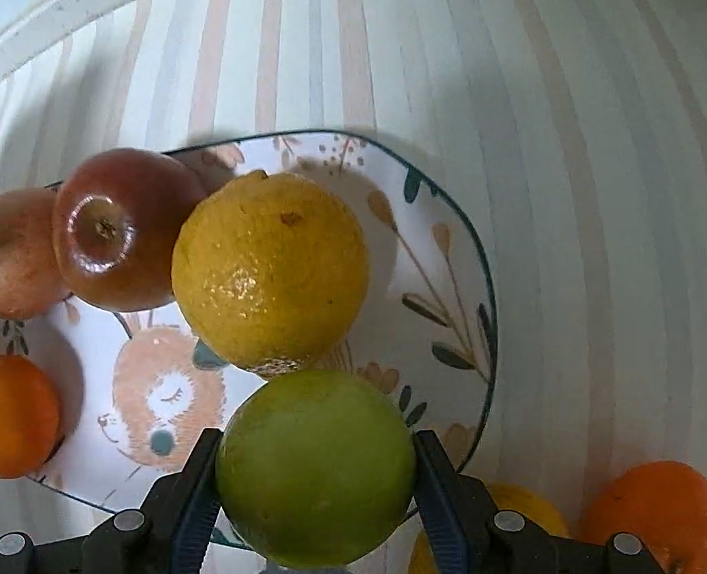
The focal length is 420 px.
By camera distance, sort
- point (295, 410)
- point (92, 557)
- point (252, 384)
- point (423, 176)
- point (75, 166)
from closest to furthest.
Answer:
1. point (92, 557)
2. point (295, 410)
3. point (423, 176)
4. point (252, 384)
5. point (75, 166)

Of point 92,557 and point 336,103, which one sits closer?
point 92,557

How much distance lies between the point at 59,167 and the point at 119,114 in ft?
0.18

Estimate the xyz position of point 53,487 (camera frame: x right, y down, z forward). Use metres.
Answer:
(-0.145, 0.094, 0.148)

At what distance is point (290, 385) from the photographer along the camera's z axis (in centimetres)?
10.4

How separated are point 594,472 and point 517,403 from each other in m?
0.05

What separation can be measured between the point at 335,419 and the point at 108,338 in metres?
0.14

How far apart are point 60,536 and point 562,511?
27.4 centimetres

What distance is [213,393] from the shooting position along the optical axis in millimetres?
163

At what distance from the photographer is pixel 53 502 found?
0.18 meters

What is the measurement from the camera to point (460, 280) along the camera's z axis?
13.8 centimetres

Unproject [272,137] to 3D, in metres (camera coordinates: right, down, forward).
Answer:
(-0.030, -0.059, 0.155)

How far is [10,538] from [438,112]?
20.7cm

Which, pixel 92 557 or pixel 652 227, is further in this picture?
pixel 652 227

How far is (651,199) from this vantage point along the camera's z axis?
0.498 ft

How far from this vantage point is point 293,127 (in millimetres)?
186

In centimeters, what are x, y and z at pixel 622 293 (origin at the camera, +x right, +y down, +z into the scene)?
(11.2, 0.0, 14.9)

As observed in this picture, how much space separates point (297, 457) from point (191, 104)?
7.55 inches

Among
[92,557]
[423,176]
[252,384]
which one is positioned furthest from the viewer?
[252,384]

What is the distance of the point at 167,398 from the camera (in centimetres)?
16.7

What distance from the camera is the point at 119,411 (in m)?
0.17

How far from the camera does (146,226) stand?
4.91 inches

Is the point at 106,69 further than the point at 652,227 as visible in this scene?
Yes
